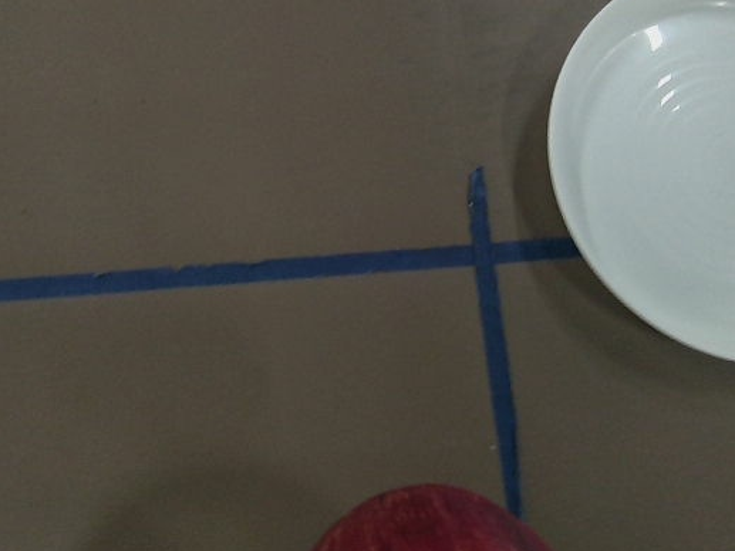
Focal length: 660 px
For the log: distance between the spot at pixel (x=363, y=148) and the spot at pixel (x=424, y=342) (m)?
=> 0.09 m
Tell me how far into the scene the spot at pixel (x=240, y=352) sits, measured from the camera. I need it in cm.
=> 29 cm
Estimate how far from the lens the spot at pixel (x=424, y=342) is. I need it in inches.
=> 11 in
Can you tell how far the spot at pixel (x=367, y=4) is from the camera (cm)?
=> 31 cm
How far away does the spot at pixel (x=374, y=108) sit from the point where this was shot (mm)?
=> 301 mm
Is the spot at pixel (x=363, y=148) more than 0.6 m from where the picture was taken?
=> No
